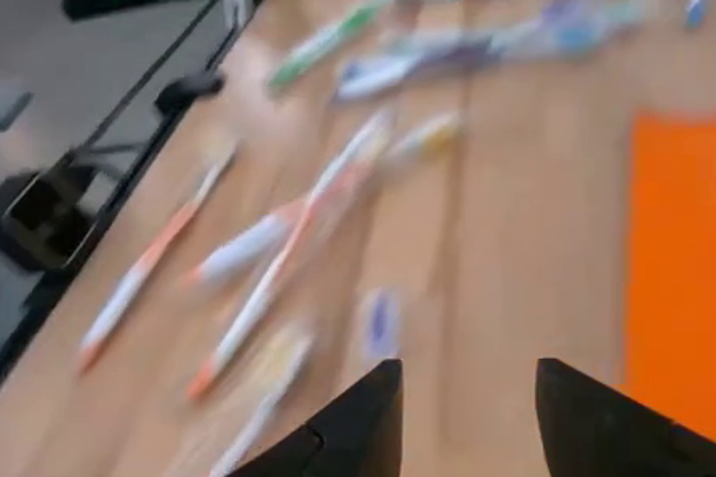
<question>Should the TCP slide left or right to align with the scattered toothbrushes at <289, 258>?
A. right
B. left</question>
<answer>B</answer>
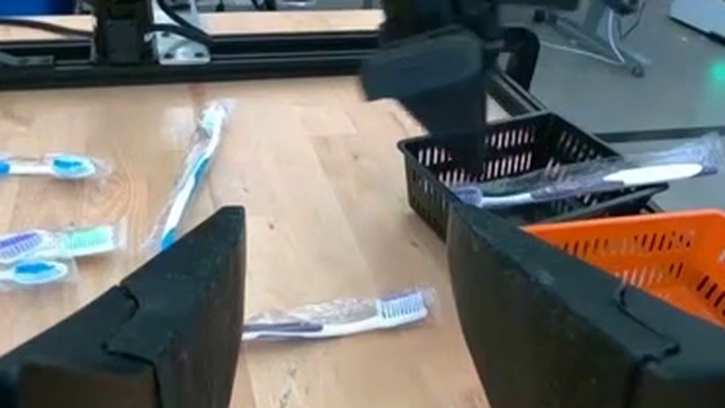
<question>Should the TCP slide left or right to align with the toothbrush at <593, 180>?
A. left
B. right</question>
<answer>B</answer>
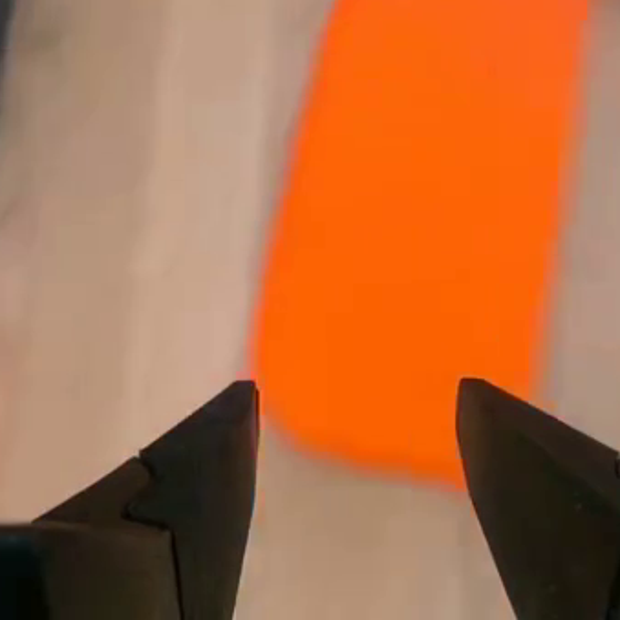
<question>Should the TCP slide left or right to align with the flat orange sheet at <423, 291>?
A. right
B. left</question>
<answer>A</answer>
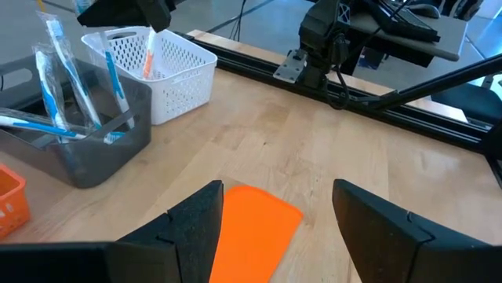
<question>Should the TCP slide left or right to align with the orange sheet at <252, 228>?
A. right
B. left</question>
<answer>B</answer>
